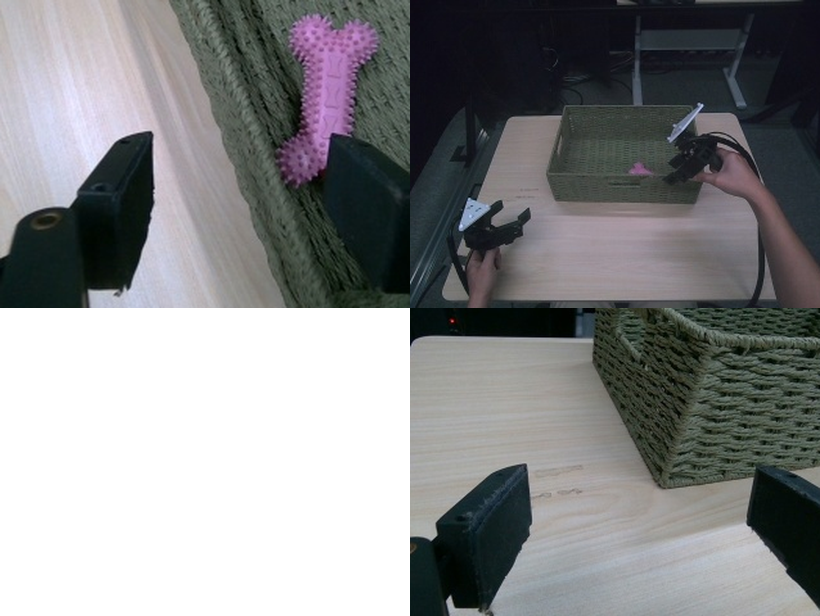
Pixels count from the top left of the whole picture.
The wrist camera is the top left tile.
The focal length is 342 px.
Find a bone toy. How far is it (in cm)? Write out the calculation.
Position in the image: (329, 108)
Edge pixels: (310, 179), (335, 28)
Size in the image = sqrt((335 - 310)^2 + (179 - 28)^2) = 153 px
Actual size ≈ 10.1 cm
Distance from the camera = focal length * actual size / size in the image = 342 * 10.1 / 153 = 22.6 cm
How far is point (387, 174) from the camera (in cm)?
7.7
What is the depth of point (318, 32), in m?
0.22
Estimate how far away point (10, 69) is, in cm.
27.3
